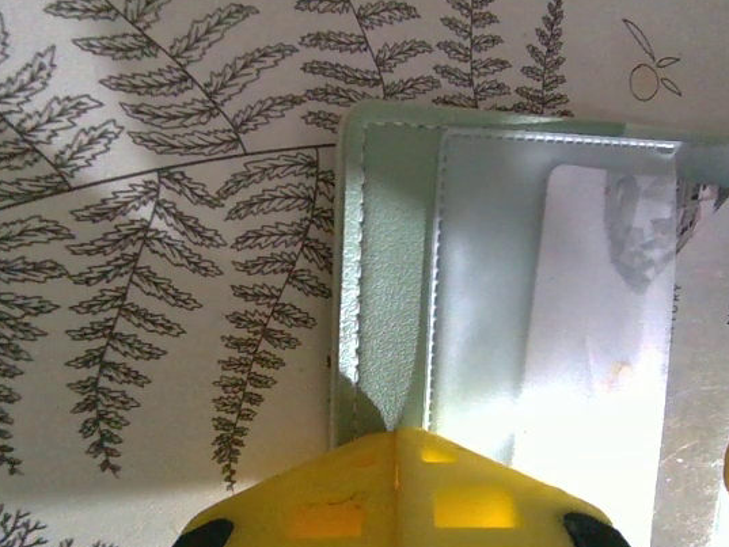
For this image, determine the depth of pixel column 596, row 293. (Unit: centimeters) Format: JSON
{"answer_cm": 10.1}
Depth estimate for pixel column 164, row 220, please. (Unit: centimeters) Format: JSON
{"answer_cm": 8.0}
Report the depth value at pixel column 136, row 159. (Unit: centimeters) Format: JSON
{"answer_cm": 7.8}
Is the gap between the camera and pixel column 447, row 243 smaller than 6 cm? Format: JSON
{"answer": false}
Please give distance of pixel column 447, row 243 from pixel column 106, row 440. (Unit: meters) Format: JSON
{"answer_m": 0.062}
